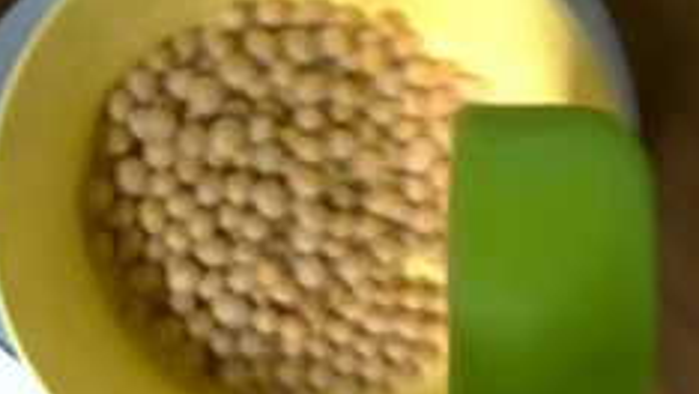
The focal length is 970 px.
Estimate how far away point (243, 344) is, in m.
0.212
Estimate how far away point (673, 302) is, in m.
0.280
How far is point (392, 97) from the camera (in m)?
0.210
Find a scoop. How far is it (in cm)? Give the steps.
Pixel: (551, 207)
Edges: (448, 384), (645, 389)
Apparent size = √((645 − 448)² + (389 − 384)²) = 197 px
Actual size ≈ 2.3 cm
Depth = focal length × actual size ÷ apparent size = 970 × 2.3 ÷ 197 = 11.3 cm
